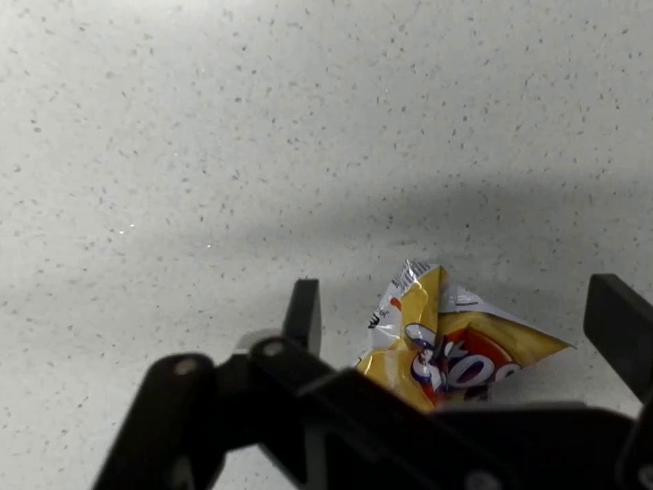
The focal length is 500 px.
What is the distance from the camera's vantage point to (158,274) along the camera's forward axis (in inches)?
11.21

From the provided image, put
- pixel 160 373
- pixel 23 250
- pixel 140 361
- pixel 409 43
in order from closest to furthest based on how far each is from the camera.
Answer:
pixel 160 373 < pixel 409 43 < pixel 23 250 < pixel 140 361

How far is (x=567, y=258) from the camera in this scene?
292 millimetres

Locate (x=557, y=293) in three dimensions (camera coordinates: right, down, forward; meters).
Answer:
(0.143, 0.030, 0.298)

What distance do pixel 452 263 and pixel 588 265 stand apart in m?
0.086

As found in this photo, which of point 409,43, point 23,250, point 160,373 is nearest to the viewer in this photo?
point 160,373

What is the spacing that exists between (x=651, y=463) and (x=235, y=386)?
80 millimetres

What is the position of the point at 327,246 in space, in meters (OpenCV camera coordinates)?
(0.001, 0.001, 0.284)

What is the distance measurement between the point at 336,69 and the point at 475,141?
0.281 ft

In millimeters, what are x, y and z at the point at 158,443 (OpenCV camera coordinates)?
(-28, 34, 87)

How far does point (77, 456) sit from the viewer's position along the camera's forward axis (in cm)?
31.6

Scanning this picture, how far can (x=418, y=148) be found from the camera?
27.0cm

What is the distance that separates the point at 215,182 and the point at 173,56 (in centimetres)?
6.5

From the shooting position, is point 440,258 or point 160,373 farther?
point 440,258

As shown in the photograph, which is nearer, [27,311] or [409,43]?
[409,43]

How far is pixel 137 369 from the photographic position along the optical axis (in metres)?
0.301

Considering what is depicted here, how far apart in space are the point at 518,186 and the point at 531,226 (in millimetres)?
26

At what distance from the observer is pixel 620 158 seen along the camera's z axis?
0.276 m

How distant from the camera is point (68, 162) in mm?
265

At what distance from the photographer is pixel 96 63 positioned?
252 millimetres

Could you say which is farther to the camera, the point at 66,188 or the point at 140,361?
the point at 140,361

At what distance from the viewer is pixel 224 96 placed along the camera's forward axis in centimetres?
25.9
